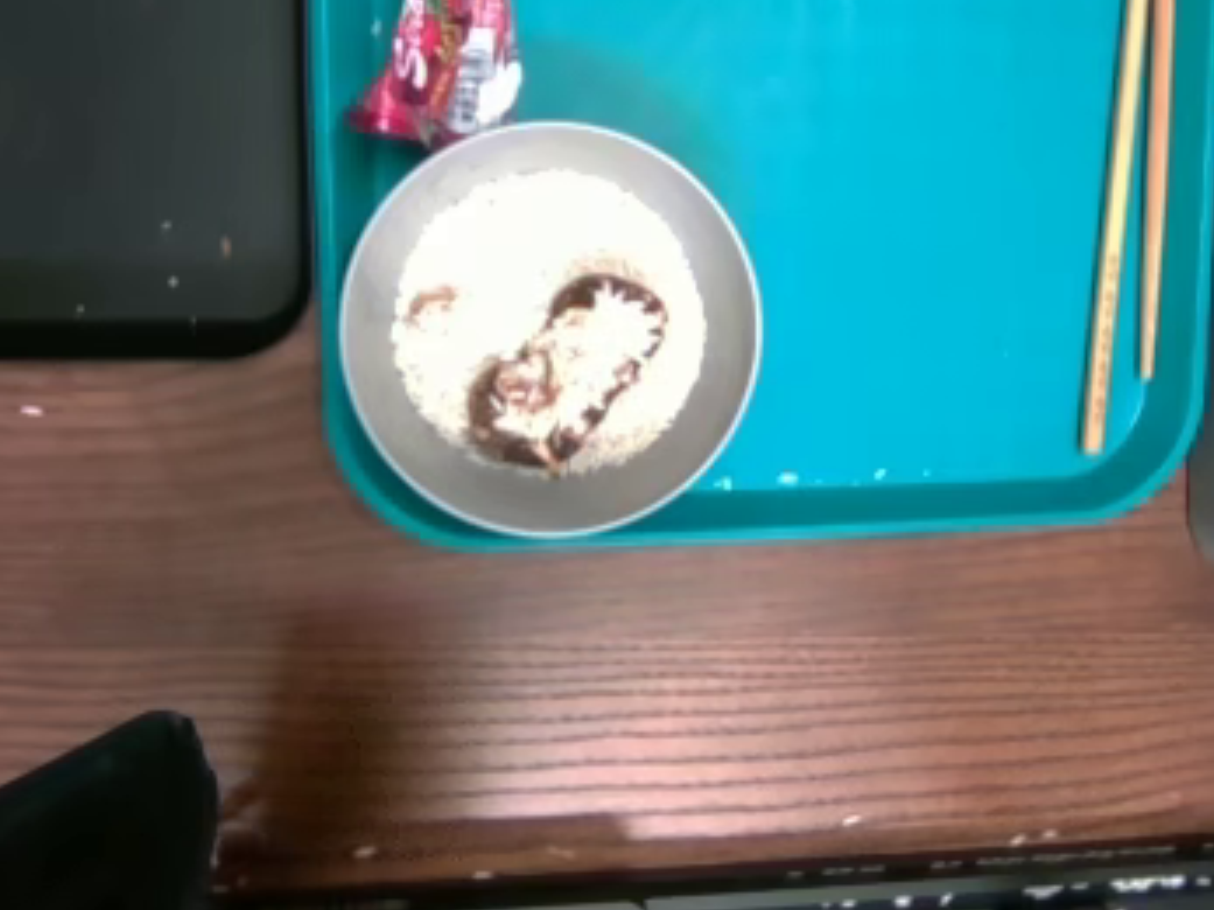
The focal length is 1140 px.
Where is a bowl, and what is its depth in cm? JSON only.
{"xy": [526, 505], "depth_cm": 34.2}
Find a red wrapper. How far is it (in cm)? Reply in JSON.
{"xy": [449, 85], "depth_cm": 31.9}
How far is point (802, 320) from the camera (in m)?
0.390
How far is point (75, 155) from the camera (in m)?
0.336
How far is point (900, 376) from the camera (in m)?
0.400
